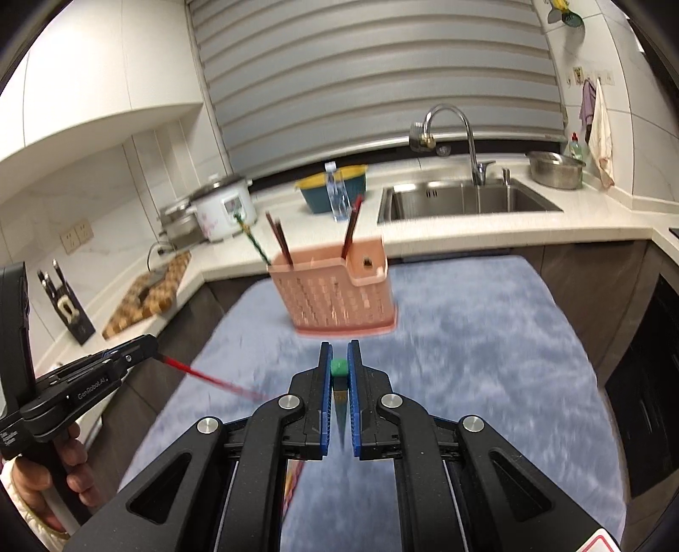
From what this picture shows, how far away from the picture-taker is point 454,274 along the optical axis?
19.94 inches

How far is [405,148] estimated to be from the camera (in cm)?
103.0

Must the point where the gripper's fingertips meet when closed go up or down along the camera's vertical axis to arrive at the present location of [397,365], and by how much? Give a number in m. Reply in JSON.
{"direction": "down", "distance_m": 0.076}

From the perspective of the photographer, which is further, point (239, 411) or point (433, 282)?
point (433, 282)

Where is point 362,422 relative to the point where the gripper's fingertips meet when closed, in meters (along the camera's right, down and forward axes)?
(0.005, 0.003, -0.061)

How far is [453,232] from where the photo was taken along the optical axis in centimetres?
56.3

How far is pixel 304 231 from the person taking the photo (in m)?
0.796

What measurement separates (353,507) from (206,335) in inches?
28.82

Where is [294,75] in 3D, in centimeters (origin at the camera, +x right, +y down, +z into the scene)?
(-20.6, -91.9, 87.0)

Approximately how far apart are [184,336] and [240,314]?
0.871ft

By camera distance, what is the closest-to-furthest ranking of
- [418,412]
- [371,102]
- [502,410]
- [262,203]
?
[418,412]
[502,410]
[371,102]
[262,203]

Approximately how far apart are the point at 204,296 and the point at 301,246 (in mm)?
379

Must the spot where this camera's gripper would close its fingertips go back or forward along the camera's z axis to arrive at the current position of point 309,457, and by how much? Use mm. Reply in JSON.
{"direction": "back", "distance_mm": 67}

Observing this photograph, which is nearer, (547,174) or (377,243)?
(377,243)

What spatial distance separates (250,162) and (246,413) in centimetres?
117.4

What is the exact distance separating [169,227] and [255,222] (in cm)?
41.0

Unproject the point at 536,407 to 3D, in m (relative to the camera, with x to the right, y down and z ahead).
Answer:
(0.233, 0.145, 0.224)

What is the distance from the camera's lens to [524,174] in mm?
877

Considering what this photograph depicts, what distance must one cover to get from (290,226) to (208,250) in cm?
34.8

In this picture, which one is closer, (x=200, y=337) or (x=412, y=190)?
(x=200, y=337)

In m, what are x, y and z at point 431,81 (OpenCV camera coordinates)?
(0.372, -0.842, 0.795)

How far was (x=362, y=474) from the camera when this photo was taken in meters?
0.235

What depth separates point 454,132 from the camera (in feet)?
2.971

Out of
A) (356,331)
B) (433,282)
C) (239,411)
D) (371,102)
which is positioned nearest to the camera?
(239,411)

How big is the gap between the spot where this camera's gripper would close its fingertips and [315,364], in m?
0.288

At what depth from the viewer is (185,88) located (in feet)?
2.610

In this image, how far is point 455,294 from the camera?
0.446 metres
